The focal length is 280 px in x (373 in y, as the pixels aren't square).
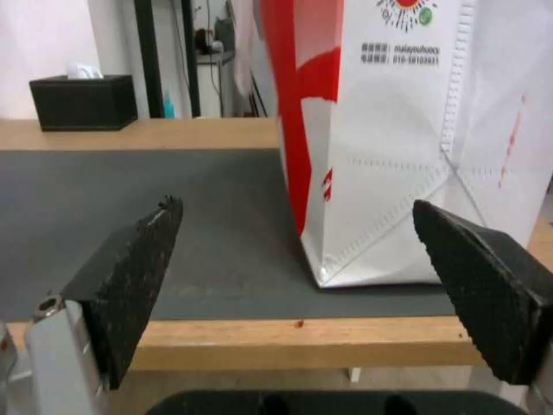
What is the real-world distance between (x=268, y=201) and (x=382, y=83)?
22.6 cm

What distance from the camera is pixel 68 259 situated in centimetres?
30.8

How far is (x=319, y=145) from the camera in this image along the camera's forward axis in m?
0.24

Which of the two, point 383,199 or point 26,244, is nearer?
point 383,199

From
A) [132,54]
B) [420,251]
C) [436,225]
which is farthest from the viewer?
[132,54]

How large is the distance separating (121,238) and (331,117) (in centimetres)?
17.9

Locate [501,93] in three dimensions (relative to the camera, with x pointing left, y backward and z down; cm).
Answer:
(-17.4, -21.5, -6.5)

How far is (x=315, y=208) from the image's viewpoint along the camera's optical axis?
0.26 meters

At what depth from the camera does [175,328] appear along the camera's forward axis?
0.785 ft

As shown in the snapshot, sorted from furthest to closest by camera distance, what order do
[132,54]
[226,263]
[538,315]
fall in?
1. [132,54]
2. [226,263]
3. [538,315]

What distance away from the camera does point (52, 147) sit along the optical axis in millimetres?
610

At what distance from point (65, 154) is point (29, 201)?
184 mm

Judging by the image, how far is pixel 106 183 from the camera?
1.519ft

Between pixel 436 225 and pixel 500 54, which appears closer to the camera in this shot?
pixel 436 225

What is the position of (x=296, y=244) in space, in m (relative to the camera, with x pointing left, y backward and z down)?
(-0.023, -0.329, 0.035)

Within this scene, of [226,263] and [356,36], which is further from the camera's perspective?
[226,263]

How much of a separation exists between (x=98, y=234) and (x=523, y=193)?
1.475ft

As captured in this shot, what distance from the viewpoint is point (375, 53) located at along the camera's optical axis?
0.21 metres

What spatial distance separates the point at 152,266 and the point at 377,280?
21.9 cm

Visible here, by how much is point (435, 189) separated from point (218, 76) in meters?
1.90

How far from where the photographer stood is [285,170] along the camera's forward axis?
0.31m

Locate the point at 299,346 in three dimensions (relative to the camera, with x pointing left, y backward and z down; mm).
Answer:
(-19, -230, 87)

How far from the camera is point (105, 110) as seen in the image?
0.70 m
